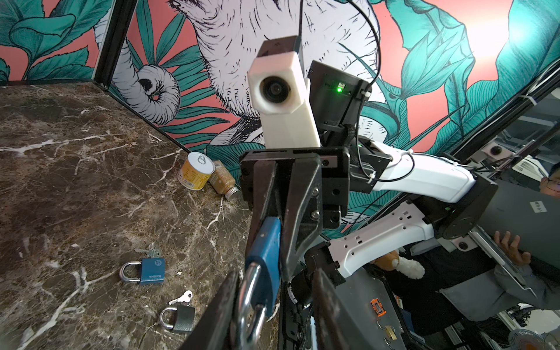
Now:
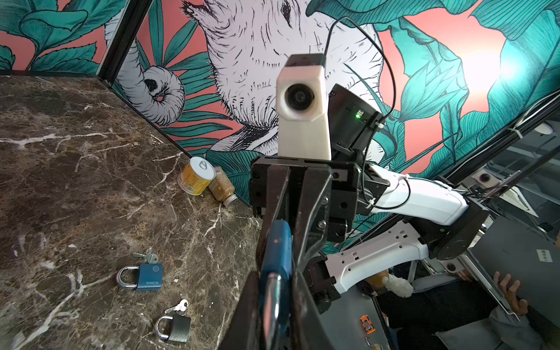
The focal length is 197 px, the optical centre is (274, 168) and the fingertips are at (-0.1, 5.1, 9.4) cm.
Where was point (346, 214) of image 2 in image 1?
[339, 200]
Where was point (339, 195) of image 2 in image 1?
[331, 182]
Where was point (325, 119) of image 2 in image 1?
[307, 107]
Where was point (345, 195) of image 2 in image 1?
[336, 182]
